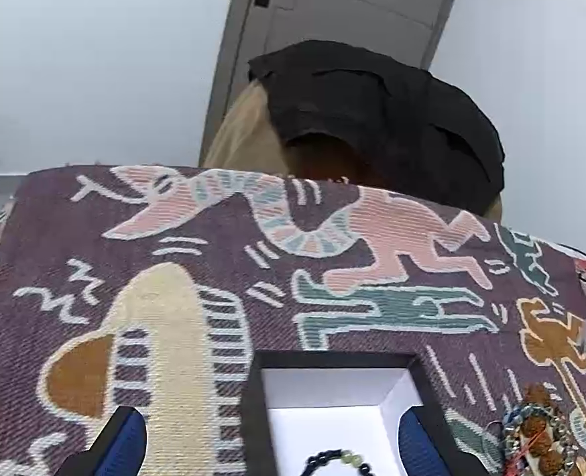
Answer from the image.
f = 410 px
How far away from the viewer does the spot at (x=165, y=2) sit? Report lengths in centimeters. about 130.4 centimeters
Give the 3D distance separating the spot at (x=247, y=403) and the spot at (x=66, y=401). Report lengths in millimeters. about 113 millimeters
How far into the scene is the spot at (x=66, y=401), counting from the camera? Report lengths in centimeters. about 20.7 centimeters
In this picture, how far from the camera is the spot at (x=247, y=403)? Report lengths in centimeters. about 21.3 centimeters
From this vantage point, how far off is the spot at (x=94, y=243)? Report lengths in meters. about 0.331 meters
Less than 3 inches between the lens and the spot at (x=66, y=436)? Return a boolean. false
